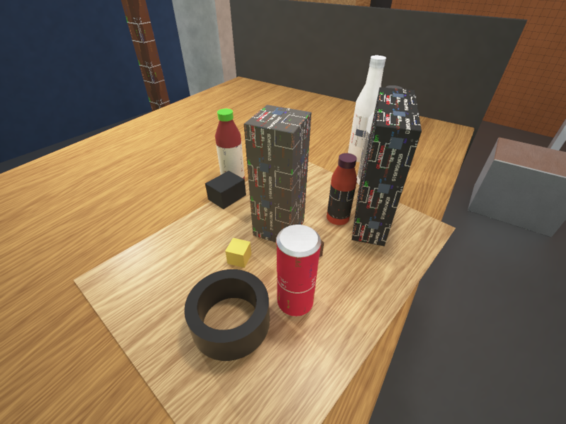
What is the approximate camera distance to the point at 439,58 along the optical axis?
856mm

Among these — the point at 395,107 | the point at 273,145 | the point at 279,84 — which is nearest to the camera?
the point at 273,145

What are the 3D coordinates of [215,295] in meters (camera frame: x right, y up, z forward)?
(-0.096, -0.118, 0.432)

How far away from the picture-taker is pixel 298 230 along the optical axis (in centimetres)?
37.0

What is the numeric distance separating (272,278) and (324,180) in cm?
29.4

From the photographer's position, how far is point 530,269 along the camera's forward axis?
152.0 centimetres

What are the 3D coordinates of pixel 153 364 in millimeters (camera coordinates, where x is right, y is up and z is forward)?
(-161, -190, 378)

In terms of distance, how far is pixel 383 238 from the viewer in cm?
52.1

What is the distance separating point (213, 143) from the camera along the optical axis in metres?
0.824

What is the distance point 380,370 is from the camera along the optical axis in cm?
37.7

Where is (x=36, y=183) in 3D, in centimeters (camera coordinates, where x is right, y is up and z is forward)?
(-54.9, 6.4, 67.7)

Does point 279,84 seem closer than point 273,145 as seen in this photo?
No

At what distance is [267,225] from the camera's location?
20.41 inches

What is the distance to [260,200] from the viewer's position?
0.488 metres

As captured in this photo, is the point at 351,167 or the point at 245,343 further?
the point at 351,167

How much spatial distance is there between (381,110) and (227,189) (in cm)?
30.9

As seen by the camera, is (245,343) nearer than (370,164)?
Yes

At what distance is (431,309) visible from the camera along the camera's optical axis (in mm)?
1348

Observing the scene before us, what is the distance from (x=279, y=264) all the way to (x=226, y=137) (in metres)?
0.323

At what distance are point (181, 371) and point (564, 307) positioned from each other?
1.713m

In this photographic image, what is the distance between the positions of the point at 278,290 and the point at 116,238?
330 mm

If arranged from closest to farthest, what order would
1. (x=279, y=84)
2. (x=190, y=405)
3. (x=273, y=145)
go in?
(x=190, y=405) → (x=273, y=145) → (x=279, y=84)

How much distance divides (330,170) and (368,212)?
0.822 feet
